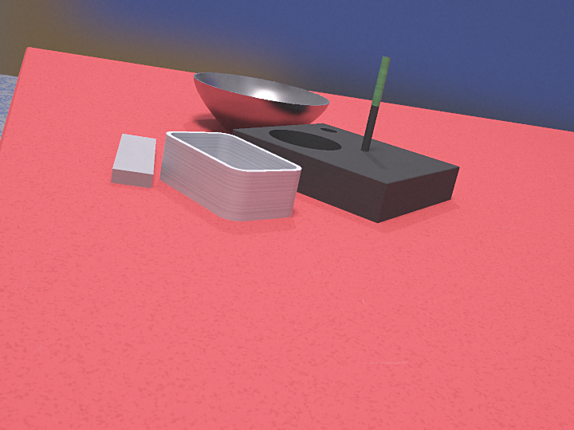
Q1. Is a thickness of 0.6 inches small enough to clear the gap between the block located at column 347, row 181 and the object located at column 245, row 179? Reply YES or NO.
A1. YES.

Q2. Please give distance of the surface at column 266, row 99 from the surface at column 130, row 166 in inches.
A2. 6.1

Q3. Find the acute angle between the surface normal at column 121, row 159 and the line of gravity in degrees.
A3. 0

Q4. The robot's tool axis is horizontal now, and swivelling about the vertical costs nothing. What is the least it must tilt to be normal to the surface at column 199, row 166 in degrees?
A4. 0

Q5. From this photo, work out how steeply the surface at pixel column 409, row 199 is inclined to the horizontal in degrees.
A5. 90

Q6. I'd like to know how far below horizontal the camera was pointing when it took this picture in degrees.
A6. 18

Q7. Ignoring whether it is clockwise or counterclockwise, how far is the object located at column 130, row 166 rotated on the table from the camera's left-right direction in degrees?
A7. 81

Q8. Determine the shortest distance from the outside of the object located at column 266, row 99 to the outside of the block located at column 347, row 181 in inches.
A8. 0.4

